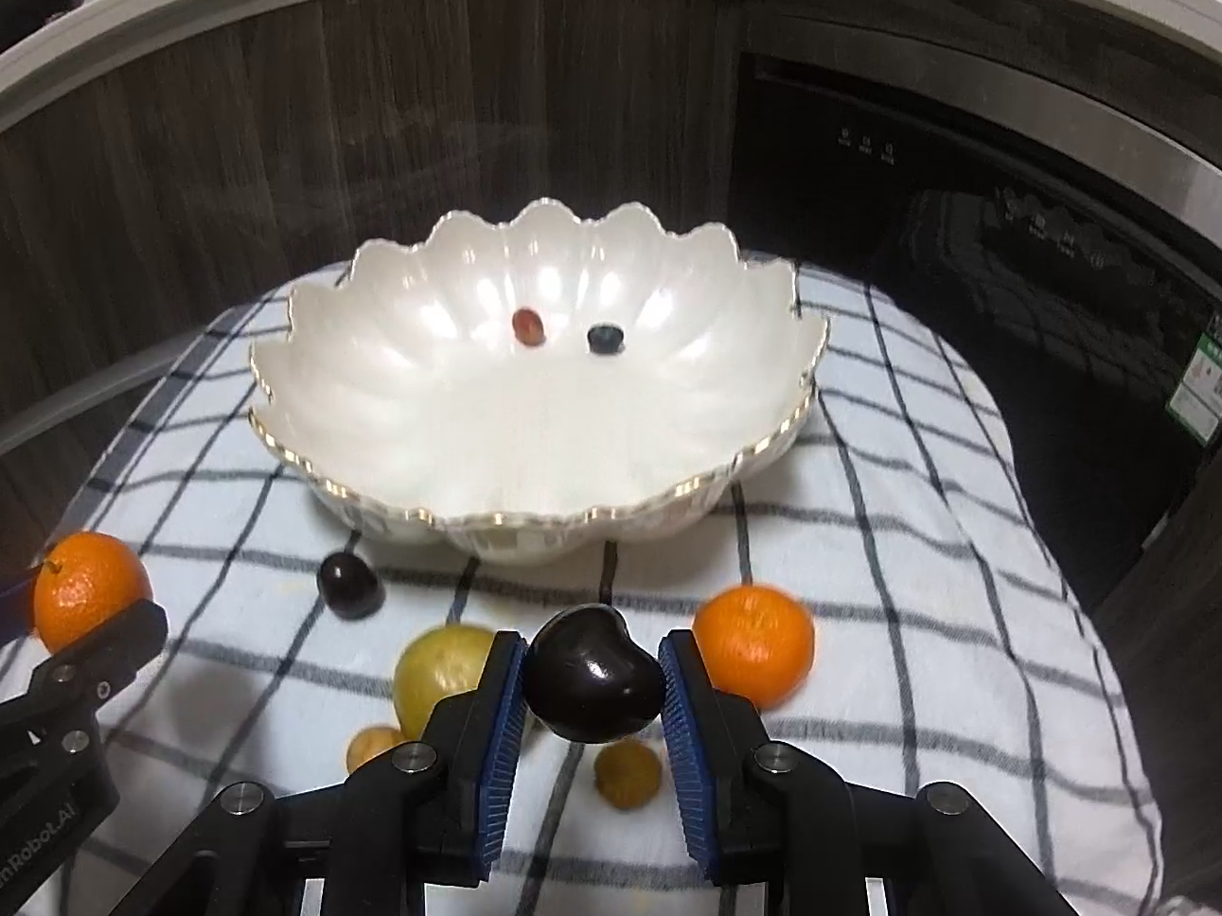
> What distance separates the white scalloped bowl at pixel (407, 399) from the camera? [mm] Answer in JSON.
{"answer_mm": 317}
> What distance separates the dark cherry at pixel (586, 677) from the camera? [mm] Answer in JSON.
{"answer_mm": 105}
> Give your best guess for how wide the dark cherry at pixel (586, 677) is. [mm] Answer in JSON.
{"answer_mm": 24}
